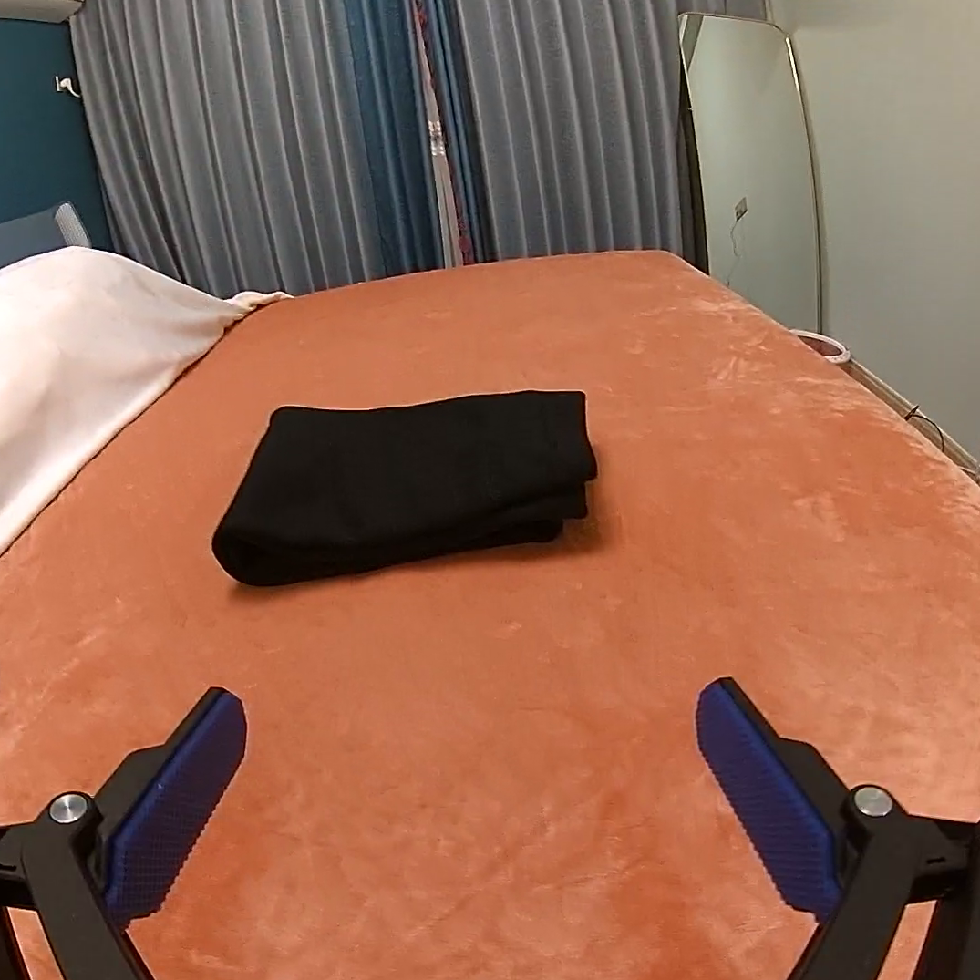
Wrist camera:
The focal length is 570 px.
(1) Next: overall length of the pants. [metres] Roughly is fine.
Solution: 0.31 meters
